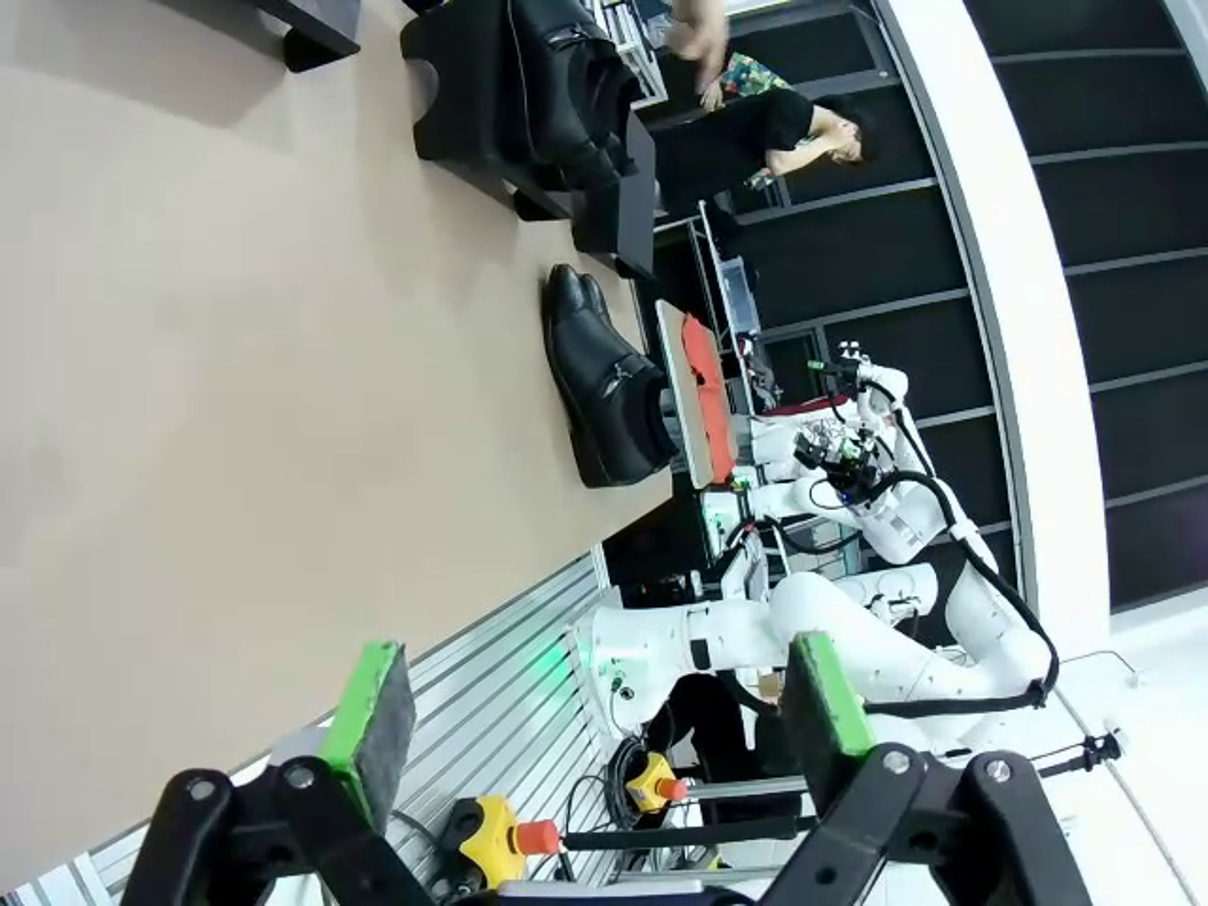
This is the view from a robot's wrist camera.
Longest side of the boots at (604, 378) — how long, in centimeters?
Around 27.0 centimeters long.
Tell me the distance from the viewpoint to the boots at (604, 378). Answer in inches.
Looks like 30.0 inches.
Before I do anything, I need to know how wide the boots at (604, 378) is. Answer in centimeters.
I'd say 10.7 centimeters.
